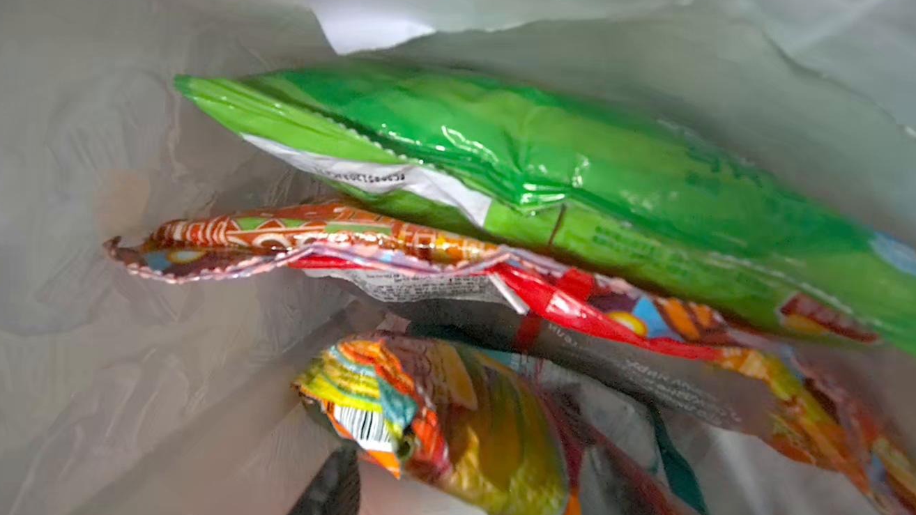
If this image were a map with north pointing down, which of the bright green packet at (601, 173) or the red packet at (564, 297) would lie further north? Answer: The red packet
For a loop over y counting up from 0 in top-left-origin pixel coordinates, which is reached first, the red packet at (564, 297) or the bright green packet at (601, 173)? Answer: The bright green packet
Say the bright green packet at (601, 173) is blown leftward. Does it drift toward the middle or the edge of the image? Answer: The middle
